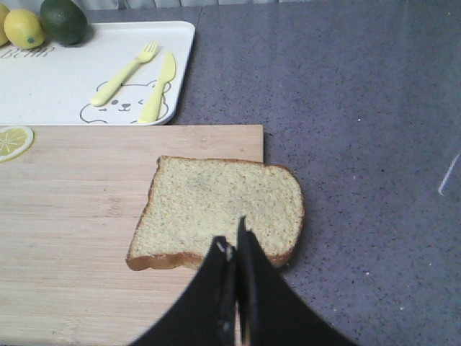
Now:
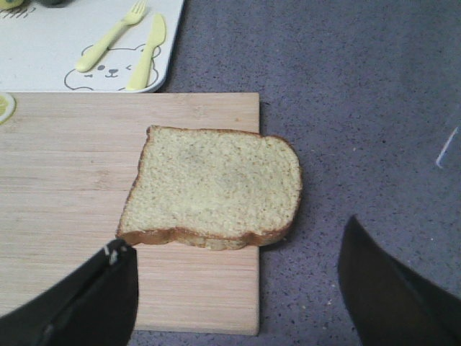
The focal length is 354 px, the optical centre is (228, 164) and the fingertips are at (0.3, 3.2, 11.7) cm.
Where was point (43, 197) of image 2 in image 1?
[57, 223]
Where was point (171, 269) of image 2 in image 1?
[177, 293]
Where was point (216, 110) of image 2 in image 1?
[222, 141]
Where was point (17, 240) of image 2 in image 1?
[31, 264]
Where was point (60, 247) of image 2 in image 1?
[72, 271]
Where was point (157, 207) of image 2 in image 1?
[165, 232]
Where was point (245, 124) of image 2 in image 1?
[250, 154]
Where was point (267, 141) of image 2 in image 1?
[271, 170]
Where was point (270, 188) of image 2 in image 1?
[273, 215]
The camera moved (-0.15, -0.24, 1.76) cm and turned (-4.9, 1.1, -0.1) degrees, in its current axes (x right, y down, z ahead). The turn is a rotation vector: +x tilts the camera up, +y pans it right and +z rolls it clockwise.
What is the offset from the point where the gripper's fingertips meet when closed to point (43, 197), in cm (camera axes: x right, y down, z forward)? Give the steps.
In image 1: (57, 223)
Lens distortion: small
Corrected for the turn = (57, 223) rotated by (4.9, -1.1, 0.1) degrees = (50, 192)
Shift in x = 50 − 43 = 7 px, too small to triangulate
Depth ≈ 31.6 cm
Right of the camera ≈ -16.3 cm
Down from the camera ≈ 2.9 cm
Offset = (right, down, depth) − fingertips = (-16.3, 2.9, 31.6) − (0.3, 3.2, 11.7) = (-16.6, -0.3, 19.9) cm
Between the fingers? no
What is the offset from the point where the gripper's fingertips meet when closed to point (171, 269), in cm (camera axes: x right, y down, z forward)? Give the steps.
In image 1: (177, 293)
Lens distortion: small
Corrected for the turn = (177, 293) rotated by (4.9, -1.1, 0.1) degrees = (171, 260)
Shift in y = 260 − 269 = -9 px, too small to triangulate
Depth ≈ 26.9 cm
Right of the camera = (x − centre x) × depth ÷ focal length = (171 − 228) × 26.9 ÷ 354 = -4.3 cm
Down from the camera = (y − centre y) × depth ÷ focal length = (269 − 164) × 26.9 ÷ 354 = 8.0 cm
Offset = (right, down, depth) − fingertips = (-4.3, 8.0, 26.9) − (0.3, 3.2, 11.7) = (-4.6, 4.8, 15.2) cm
Between the fingers? no
